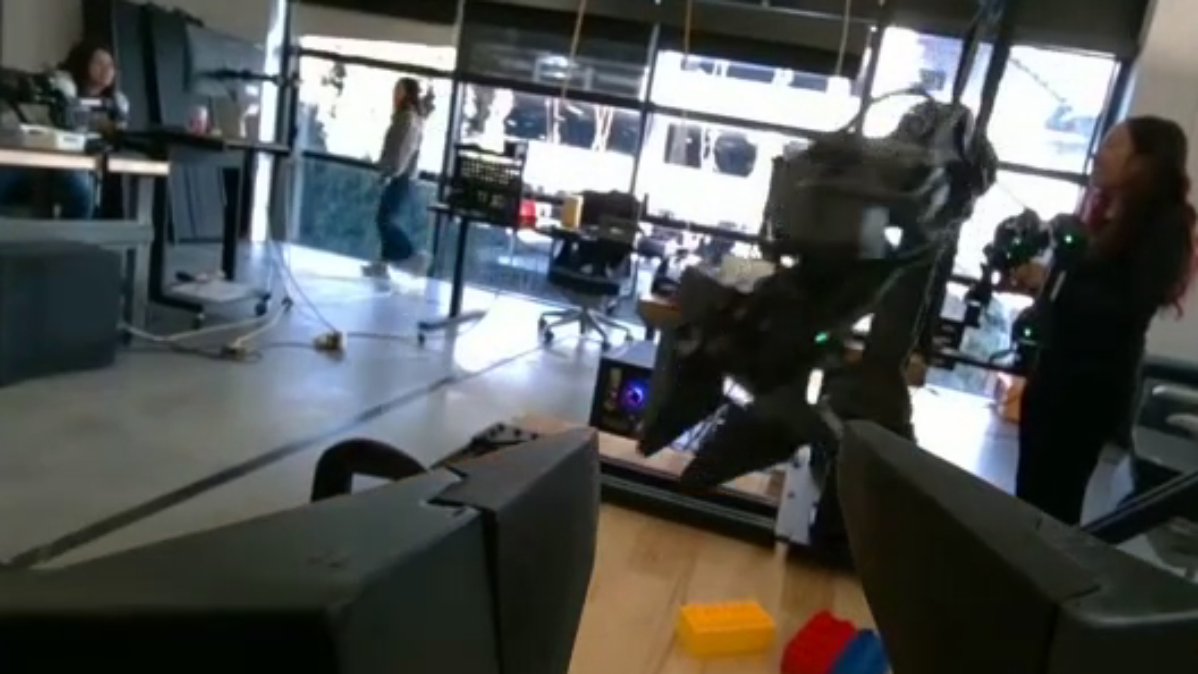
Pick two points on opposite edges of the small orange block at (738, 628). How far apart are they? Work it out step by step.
Real size ≈ 6.9 cm
Endpoints: (677, 628), (774, 628)
Size in pixels = 774 - 677 = 97 px
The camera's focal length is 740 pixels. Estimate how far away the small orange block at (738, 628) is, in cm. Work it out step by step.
Distance from the camera = focal length * real size / size in pixels = 740 * 6.9 / 97 = 52.6 cm
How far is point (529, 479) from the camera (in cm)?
8.0
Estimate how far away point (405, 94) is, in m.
4.568
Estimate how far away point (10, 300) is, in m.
2.559
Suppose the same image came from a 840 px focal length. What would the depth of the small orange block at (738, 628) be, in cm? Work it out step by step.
Distance from the camera = focal length * real size / size in pixels = 840 * 6.9 / 97 = 59.8 cm
